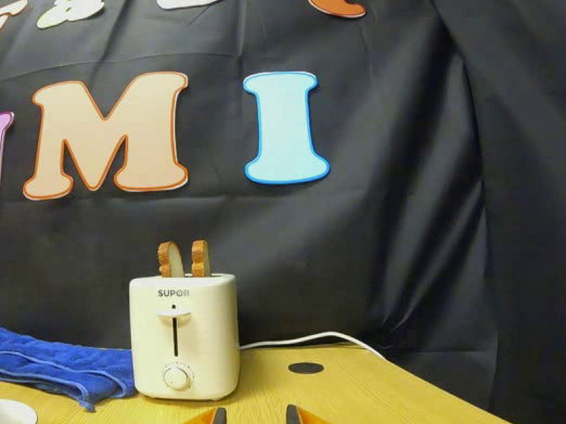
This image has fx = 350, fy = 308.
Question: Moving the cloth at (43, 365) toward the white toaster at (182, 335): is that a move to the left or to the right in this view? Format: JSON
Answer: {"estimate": "right"}

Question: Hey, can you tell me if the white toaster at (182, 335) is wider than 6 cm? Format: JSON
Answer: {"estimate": true}

